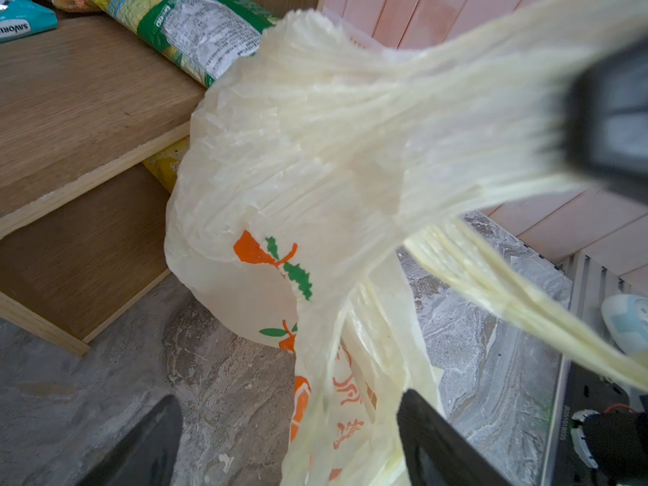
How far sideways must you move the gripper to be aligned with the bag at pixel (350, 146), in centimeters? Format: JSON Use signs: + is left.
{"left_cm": -1.9}
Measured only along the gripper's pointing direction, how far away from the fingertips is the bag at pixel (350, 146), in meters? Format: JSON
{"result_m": 0.021}
